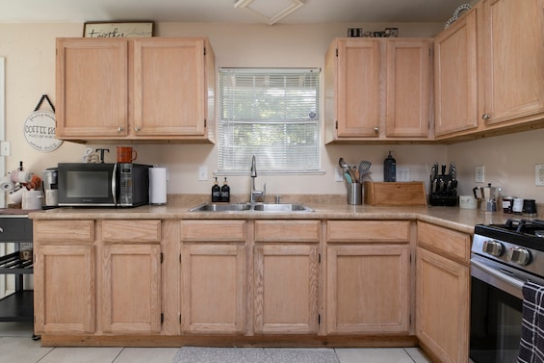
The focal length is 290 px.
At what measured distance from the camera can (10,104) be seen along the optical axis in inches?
100.0

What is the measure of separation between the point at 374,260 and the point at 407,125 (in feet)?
3.55

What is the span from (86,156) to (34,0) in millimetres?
1263

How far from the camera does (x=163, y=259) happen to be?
6.37 ft

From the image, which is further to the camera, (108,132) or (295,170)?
(295,170)

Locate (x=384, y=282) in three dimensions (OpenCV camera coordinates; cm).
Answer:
(74, 67, 196)

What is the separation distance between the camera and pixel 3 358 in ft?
5.99

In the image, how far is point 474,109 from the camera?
184 cm

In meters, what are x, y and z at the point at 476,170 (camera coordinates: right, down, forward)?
(1.58, -0.08, 2.30)

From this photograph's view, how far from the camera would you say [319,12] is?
95.2 inches

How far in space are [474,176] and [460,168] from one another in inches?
7.1

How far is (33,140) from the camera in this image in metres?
2.55

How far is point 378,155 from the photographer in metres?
2.64

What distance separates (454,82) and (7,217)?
10.5 ft

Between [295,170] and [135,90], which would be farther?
[295,170]

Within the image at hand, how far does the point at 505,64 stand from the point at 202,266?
2.13m

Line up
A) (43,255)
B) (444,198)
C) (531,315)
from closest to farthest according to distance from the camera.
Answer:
(531,315), (43,255), (444,198)

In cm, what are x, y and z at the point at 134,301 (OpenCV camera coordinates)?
(-92, 80, 193)

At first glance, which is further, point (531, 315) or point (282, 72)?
point (282, 72)

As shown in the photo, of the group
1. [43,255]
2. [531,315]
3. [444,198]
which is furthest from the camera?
[444,198]

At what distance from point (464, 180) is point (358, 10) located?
166cm

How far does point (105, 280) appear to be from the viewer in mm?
1922

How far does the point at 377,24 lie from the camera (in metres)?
2.60
